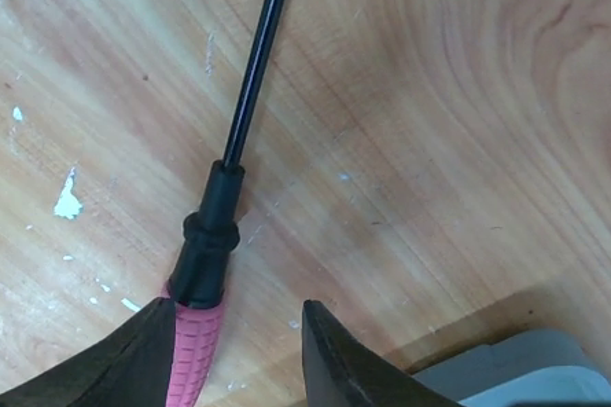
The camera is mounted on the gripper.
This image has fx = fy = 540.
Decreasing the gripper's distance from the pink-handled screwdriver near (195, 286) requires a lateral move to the left.
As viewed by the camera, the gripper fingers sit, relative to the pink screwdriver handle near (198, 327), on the right.
